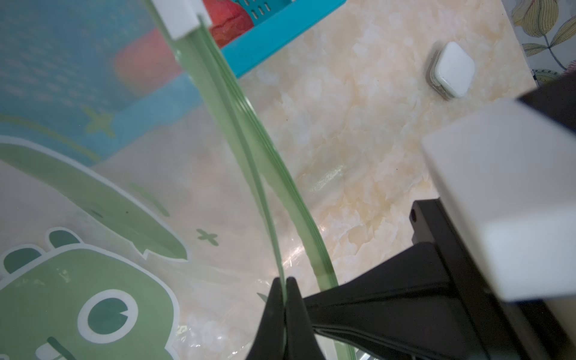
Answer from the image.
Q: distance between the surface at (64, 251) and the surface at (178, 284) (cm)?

9.3

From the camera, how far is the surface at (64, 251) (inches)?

6.6

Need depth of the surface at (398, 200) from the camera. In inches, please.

10.7

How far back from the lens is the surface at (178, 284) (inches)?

7.7

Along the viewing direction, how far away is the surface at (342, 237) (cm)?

24.7

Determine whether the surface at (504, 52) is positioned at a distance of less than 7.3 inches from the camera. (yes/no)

No

